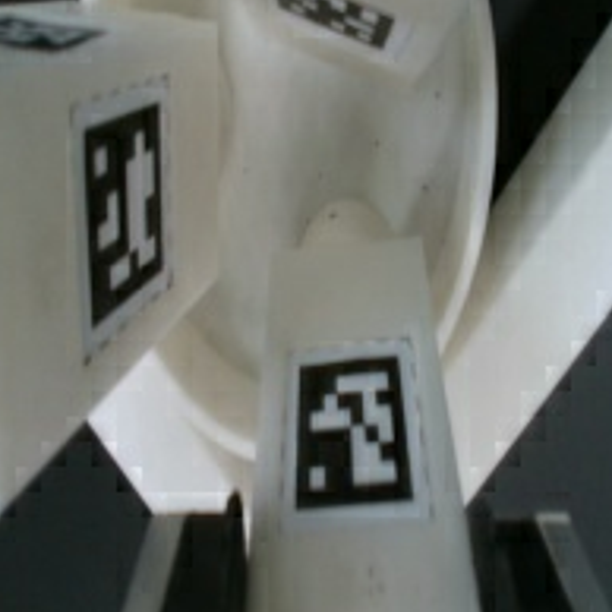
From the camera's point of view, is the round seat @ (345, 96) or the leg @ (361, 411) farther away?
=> round seat
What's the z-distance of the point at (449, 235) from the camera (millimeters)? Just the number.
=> 133
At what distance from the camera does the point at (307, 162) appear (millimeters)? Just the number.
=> 142
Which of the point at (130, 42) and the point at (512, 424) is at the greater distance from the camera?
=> point at (512, 424)
